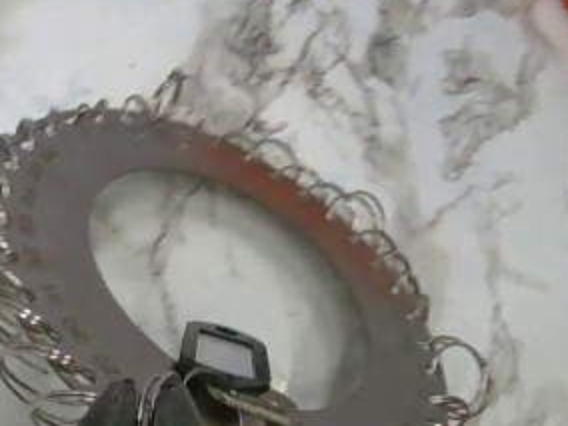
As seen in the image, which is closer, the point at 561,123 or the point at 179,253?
the point at 179,253

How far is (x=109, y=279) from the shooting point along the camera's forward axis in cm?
23.3

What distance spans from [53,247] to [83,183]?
2.9 cm

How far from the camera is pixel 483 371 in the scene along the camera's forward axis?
27.3 centimetres

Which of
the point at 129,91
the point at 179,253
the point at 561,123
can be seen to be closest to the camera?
the point at 179,253

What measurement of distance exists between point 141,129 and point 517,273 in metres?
0.15

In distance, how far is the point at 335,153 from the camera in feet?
0.96

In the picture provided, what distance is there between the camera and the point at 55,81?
0.26 meters

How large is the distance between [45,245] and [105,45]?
102mm

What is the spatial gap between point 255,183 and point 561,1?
8.12 inches

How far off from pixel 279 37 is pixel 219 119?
0.05 meters

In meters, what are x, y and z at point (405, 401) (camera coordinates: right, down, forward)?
(0.034, 0.053, 0.222)

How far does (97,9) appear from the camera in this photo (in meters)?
0.28

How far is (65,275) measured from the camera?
192 mm

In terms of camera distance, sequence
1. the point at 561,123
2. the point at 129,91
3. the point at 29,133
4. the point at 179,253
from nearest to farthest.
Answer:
1. the point at 29,133
2. the point at 179,253
3. the point at 129,91
4. the point at 561,123

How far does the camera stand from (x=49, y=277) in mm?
189

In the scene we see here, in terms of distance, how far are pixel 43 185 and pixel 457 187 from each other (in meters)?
0.16

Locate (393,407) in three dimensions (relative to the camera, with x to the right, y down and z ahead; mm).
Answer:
(30, 54, 217)

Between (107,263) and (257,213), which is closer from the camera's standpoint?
(107,263)

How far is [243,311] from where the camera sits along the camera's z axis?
24.6 centimetres

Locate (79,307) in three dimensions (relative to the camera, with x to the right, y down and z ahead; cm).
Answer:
(-5.0, 2.3, 18.7)

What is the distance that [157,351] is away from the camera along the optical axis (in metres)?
0.19

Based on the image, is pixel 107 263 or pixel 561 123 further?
pixel 561 123
